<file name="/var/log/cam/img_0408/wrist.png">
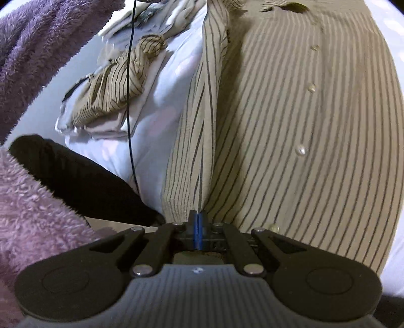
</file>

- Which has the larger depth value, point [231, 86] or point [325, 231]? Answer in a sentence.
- Point [231, 86], it's more distant.
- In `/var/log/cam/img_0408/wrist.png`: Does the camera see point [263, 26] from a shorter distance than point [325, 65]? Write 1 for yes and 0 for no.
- 0
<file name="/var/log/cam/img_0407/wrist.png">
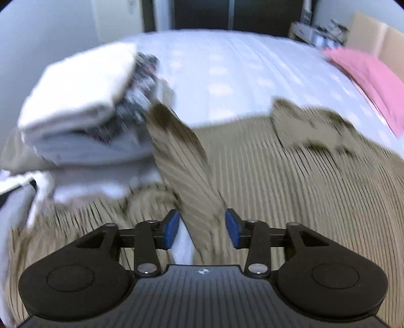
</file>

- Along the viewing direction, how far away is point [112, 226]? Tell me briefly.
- Roughly 3.6 in.
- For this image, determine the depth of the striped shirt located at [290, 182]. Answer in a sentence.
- The striped shirt located at [290, 182] sits about 12.9 in away.
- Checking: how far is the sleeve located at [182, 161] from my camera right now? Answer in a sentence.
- It's about 11.1 in away.
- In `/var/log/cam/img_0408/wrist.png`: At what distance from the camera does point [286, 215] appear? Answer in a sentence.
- Point [286, 215] sits about 7.6 in away.
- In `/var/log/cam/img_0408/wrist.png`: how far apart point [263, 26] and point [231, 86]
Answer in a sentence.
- My estimate is 7.1 in.
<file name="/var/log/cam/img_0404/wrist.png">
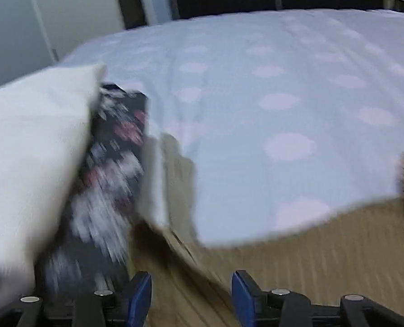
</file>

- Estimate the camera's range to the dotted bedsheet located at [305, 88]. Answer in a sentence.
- It's about 23.3 in away.
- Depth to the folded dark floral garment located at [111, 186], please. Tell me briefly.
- Estimated at 9.5 in.
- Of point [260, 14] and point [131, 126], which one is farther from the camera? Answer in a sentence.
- Point [260, 14], it's more distant.
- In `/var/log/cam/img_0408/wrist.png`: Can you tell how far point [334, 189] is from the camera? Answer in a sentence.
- Its depth is about 6.7 in.
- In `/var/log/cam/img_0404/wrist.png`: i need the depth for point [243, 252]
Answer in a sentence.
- Its depth is about 12.1 in.
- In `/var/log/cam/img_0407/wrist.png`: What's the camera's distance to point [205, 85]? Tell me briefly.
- Approximately 21.0 in.
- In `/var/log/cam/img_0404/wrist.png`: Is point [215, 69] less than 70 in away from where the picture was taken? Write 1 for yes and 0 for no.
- 1
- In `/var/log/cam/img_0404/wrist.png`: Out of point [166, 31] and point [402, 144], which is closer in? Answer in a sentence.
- Point [402, 144] is nearer.
